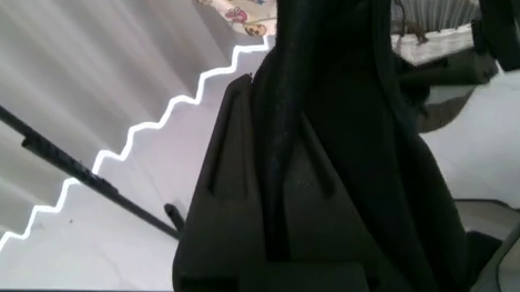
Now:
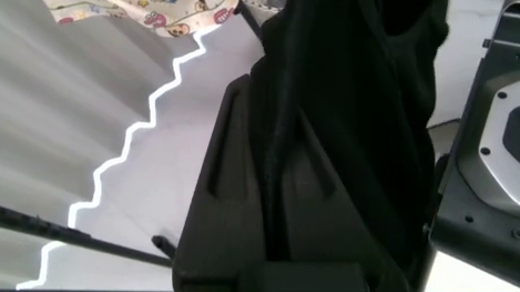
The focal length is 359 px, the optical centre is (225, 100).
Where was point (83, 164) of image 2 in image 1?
[122, 119]
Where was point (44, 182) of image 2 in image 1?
[85, 124]
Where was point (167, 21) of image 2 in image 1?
[248, 19]
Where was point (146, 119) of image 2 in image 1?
[192, 95]
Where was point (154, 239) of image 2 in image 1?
[167, 206]
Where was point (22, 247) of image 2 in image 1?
[50, 174]
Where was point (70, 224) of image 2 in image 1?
[94, 169]
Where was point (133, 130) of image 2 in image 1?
[177, 101]
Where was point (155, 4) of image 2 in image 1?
[242, 1]
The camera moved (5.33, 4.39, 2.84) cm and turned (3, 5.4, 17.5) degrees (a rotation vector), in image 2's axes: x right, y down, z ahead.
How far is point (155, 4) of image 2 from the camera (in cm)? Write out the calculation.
In image 1: (242, 1)
Lens distortion: small
Without the rotation = (242, 1) rotated by (-3, -5.4, -17.5) degrees = (181, 25)
Parallax in x = 181 - 155 = 26 px
Pixels from centre = 181 - 225 = -44 px
Depth = (focal length × move right - pixels from centre × move ahead) / parallax = (359 × 5.33 - (-44) × 2.84) / 26 = (1913.47 - (-124.96)) / 26 = 2038.43 / 26 = 78.4 cm
